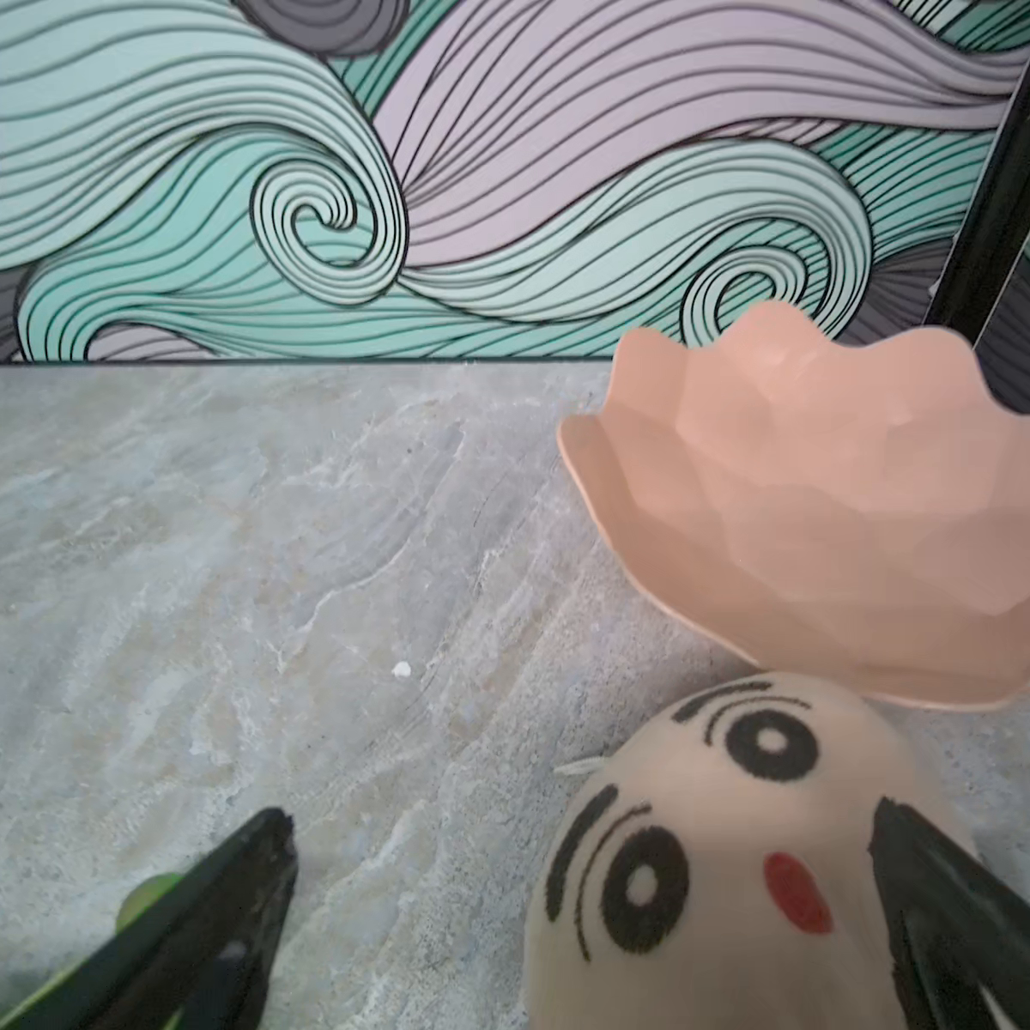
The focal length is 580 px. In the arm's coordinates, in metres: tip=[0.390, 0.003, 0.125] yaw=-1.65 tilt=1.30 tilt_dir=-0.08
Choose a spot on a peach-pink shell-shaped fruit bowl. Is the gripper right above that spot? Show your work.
Peach-pink shell-shaped fruit bowl: at (862, 524)
Where the gripper would land: (570, 927)
Offset right in the image ≈ 0.165 m
Offset up in the image ≈ 0.205 m
Image right, in the arm's axes = (cos(yaw), sin(yaw)) = (cos(-1.65), sin(-1.65)) = (-0.079, -0.997)
Image up, in the arm's axes = (-sin(yaw), cos(yaw)) = (0.997, -0.079)
Move = offset right × image right + offset up × image up = 0.165 × (-0.079, -0.997) + 0.205 × (0.997, -0.079) = (0.191, -0.181) m
New position = tip + move = (0.390, 0.003) + (0.191, -0.181) = (0.581, -0.178) m
Distance to move = √(0.191² + (-0.181)²) = 0.263 m
Lined up (within 0.02 m)? 0.263 ≥ 0.02, so no
